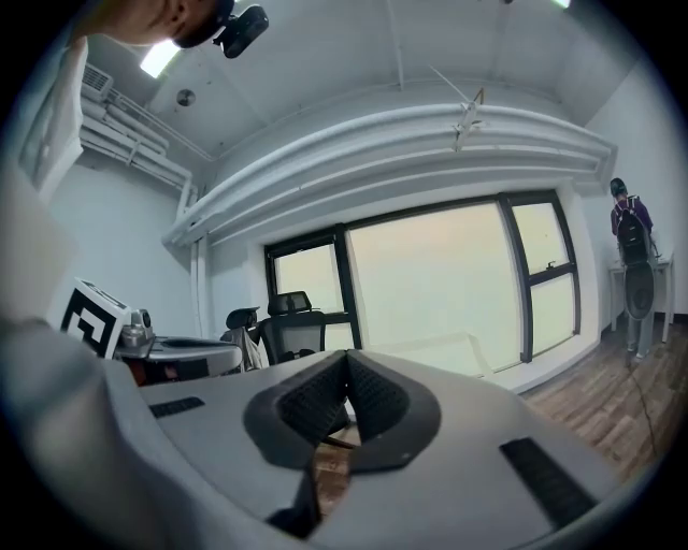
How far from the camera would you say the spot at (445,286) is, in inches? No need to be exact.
About 53 inches.

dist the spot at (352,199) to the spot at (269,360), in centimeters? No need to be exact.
About 147 centimeters.

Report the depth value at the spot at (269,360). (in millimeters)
About 1084 millimeters.

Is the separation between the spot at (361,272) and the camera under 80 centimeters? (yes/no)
No.

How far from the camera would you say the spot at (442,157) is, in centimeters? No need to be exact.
About 106 centimeters.

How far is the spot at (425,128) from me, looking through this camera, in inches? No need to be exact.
About 32 inches.

